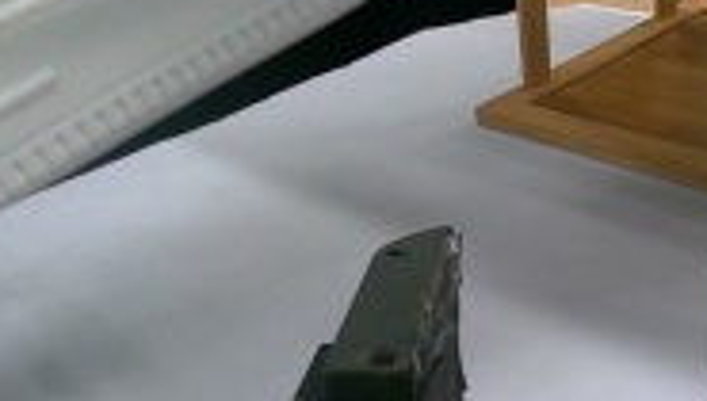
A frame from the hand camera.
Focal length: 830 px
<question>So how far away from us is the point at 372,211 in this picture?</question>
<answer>roughly 0.408 m</answer>
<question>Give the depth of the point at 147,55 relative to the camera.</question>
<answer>roughly 0.207 m</answer>
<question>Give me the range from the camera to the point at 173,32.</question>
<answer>roughly 0.207 m</answer>
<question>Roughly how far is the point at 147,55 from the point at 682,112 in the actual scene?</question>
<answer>roughly 0.311 m</answer>
